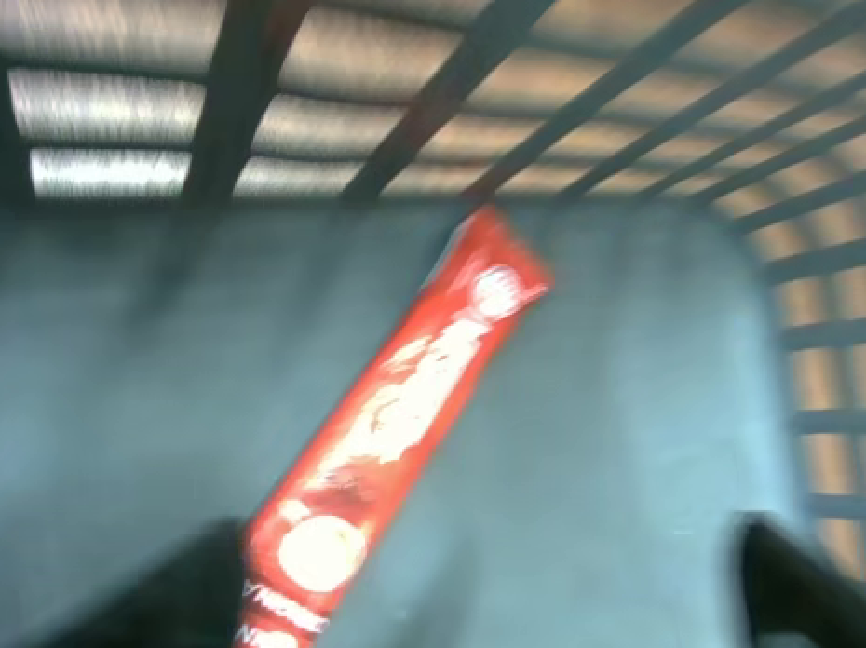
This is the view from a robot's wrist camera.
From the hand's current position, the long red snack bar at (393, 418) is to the left.
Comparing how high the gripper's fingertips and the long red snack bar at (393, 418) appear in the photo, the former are lower.
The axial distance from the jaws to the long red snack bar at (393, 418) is 7 centimeters.
